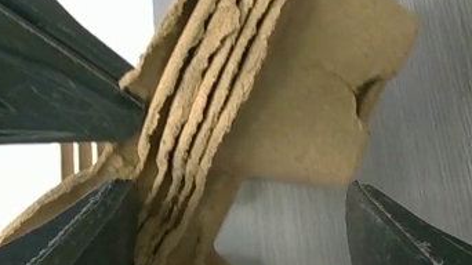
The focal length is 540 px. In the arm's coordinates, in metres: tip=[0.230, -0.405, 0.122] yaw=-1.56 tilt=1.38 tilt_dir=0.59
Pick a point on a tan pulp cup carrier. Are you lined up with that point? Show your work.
Tan pulp cup carrier: at (260, 76)
Spot straight below the gripper: (241, 193)
Offset right in the picture ≈ 0.000 m
Offset up in the picture ≈ 0.033 m
Picture right, in the arm's axes = (cos(yaw), sin(yaw)) = (cos(-1.56), sin(-1.56)) = (0.011, -1.000)
Picture up, in the arm's axes = (-sin(yaw), cos(yaw)) = (1.000, 0.011)
Move = offset right * picture right + offset up * picture up = 0.000 * (0.011, -1.000) + 0.033 * (1.000, 0.011) = (0.033, 0.000) m
Goal = tip + move = (0.230, -0.405) + (0.033, 0.000) = (0.263, -0.405) m
Length of the move = sqrt(0.033^2 + 0.000^2) = 0.033 m
Lined up (within 0.02 m)? 0.033 >= 0.02, so no
